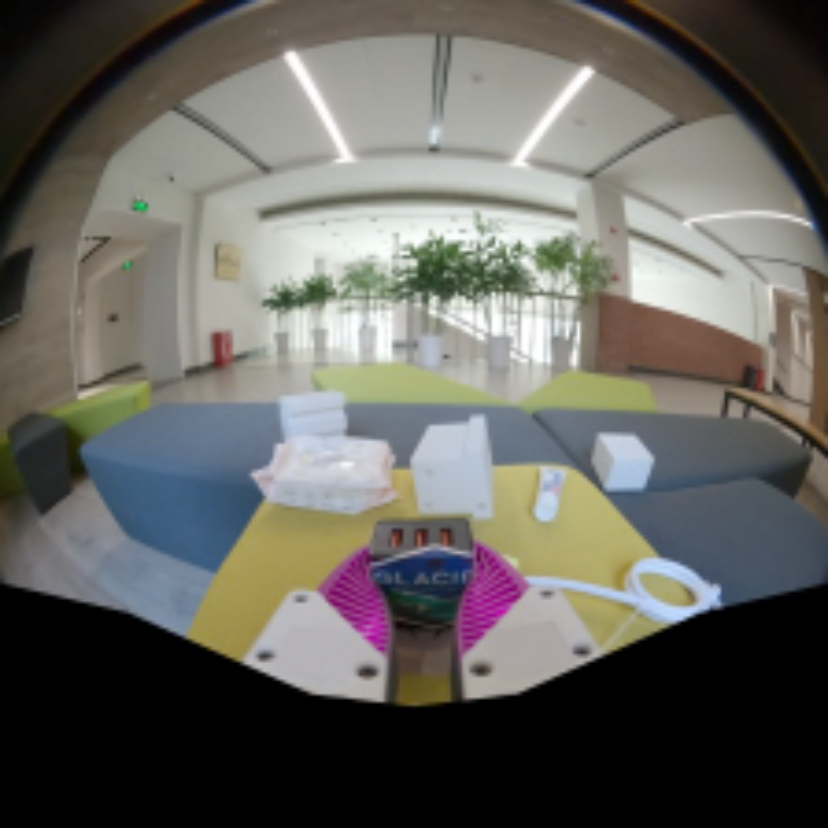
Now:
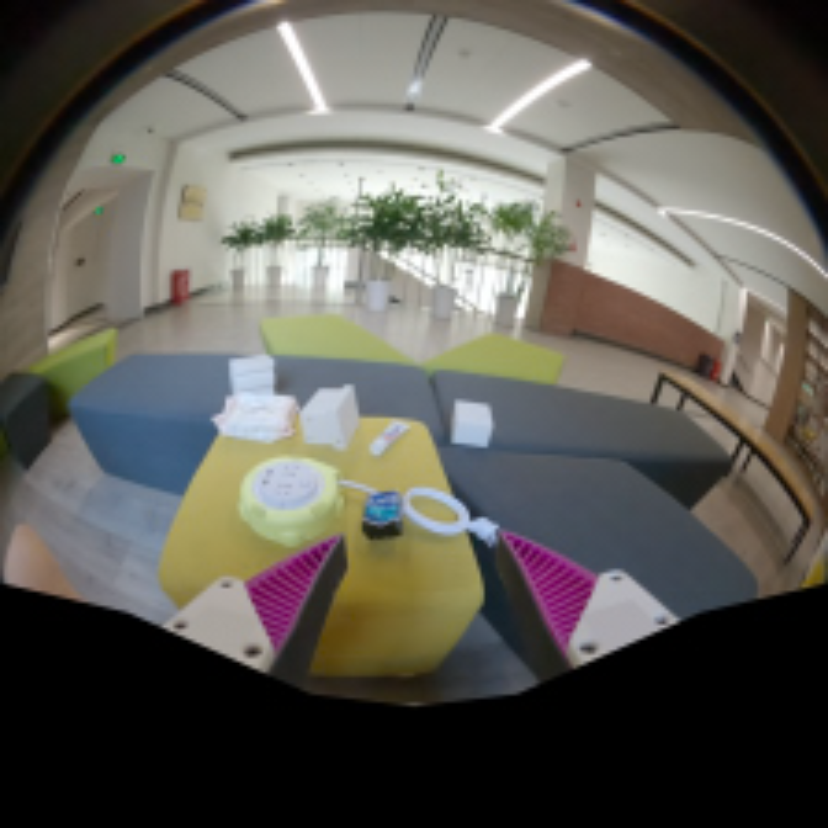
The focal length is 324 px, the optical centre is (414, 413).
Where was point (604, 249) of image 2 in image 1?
[640, 278]
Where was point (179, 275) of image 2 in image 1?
[220, 337]
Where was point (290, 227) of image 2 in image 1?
[331, 288]
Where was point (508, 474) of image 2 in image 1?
[685, 517]
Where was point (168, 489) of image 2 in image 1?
[201, 565]
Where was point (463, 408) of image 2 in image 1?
[611, 442]
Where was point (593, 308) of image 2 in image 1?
[644, 339]
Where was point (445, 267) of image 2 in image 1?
[494, 318]
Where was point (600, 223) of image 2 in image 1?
[633, 250]
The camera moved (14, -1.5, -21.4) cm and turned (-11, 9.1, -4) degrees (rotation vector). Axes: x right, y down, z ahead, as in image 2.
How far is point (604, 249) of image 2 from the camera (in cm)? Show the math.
Same point in image 1: (640, 278)
Lens distortion: too large to triangulate
Depth by eye ≈ 516.3 cm
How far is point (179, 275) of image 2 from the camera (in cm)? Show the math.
Same point in image 1: (220, 337)
Lens distortion: too large to triangulate
Depth by eye ≈ 374.3 cm
